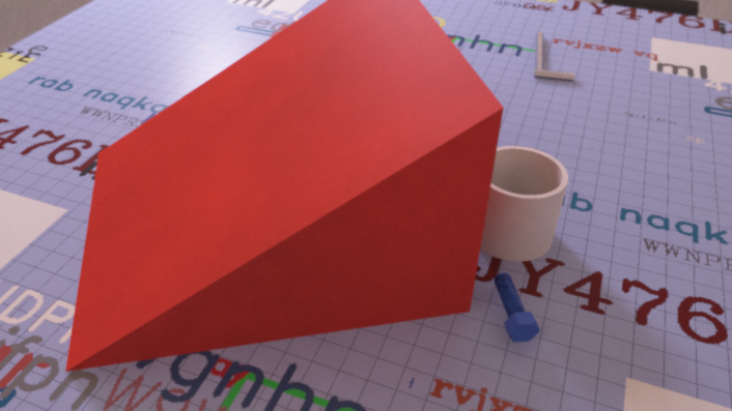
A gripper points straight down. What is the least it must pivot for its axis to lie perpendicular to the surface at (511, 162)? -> 90 deg
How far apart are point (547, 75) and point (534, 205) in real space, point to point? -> 0.149 m
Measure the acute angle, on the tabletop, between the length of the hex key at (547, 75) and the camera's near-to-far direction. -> 11 deg
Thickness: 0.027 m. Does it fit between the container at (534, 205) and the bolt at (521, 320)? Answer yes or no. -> no
